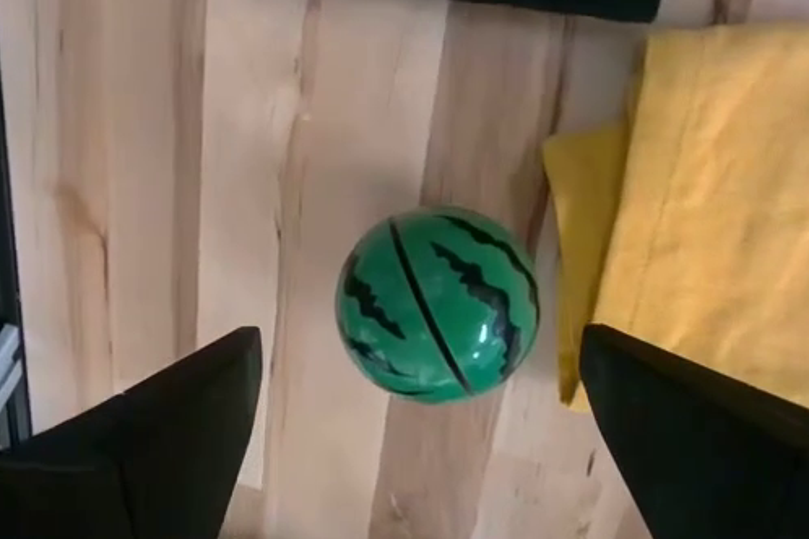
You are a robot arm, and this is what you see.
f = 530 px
Question: Please say if the yellow cloth at 744,280 is on the left or right of the tool. Tell me briefly.
Answer: Right, no doubt.

Question: How far forward is the yellow cloth at 744,280, measured from the fingertips along where the gripper points (m)? Tell me briefly.
Answer: About 0.056 m, forward only.

Question: What is the projected distance from the fingertips to the striped green toy watermelon at 437,310 along the approach direction (m)? Tell me briefly.
Answer: Approximately 0.028 m.

Question: Tell me the sideways distance I'd have to cover to line up with the striped green toy watermelon at 437,310. Report lengths in m. Tell me briefly.
Answer: Best guess: 0.005 m right.

